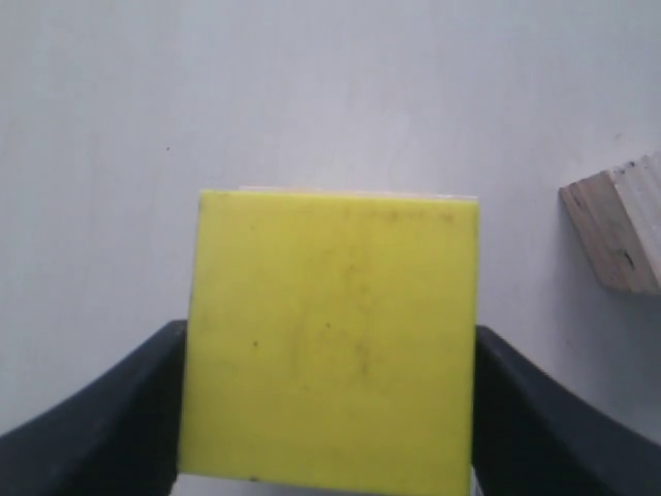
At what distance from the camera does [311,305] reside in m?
0.104

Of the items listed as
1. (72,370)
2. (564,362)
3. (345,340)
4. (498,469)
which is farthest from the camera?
(72,370)

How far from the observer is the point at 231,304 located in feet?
0.348

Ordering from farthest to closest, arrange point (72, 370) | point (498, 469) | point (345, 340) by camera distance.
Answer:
point (72, 370) → point (345, 340) → point (498, 469)

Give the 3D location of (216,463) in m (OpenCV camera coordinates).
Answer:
(-0.014, 0.030, 0.064)

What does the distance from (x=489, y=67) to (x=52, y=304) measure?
243 millimetres

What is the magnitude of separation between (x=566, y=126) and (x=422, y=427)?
0.206 metres

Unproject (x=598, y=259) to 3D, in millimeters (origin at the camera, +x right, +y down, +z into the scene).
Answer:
(118, 15, 225)

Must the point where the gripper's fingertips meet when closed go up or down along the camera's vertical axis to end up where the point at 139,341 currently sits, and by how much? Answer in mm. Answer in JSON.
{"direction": "down", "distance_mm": 25}

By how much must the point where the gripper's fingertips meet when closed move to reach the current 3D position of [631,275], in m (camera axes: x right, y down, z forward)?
(0.117, -0.012, 0.082)

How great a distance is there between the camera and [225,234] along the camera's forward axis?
0.354 feet

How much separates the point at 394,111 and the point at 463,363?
0.555 ft

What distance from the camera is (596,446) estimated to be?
0.075 meters

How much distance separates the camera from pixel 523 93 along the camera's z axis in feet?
0.798

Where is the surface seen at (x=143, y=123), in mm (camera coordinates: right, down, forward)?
(-94, -51, 259)

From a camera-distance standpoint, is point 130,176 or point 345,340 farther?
point 130,176

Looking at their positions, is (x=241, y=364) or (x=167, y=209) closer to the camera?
(x=241, y=364)

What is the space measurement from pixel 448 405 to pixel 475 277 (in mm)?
26

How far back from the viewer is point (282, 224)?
0.350 ft

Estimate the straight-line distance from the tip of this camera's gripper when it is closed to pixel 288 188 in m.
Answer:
0.141

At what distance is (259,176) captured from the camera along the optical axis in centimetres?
25.1

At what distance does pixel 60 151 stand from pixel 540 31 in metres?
0.245

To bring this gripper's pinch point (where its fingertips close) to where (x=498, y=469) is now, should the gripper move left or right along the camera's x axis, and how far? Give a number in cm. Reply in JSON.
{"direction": "right", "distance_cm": 2.0}

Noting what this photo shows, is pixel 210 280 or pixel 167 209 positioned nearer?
pixel 210 280

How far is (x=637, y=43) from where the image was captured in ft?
0.788

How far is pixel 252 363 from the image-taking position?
10.4 centimetres

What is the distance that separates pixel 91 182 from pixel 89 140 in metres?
0.022
